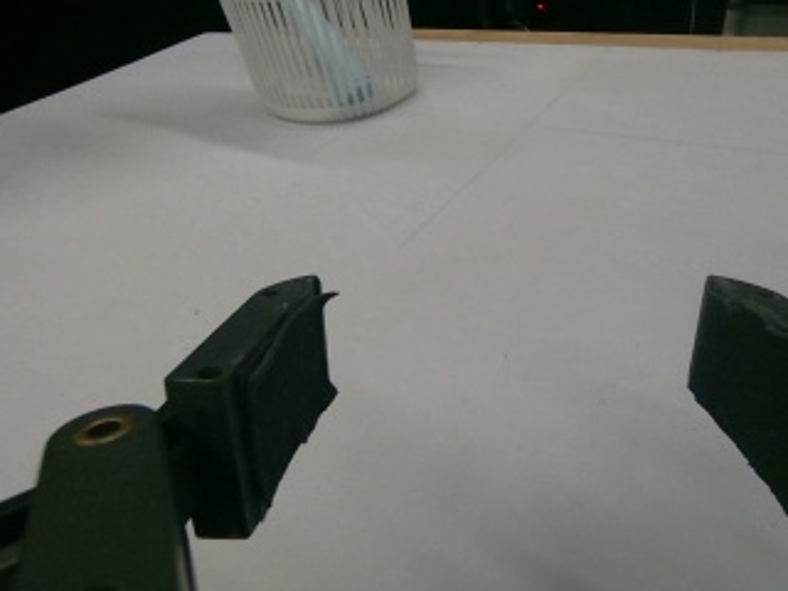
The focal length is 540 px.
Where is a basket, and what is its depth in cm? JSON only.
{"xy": [321, 57], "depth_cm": 33.6}
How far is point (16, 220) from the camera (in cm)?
32.4
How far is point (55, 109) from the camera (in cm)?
48.4
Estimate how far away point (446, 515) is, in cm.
14.8
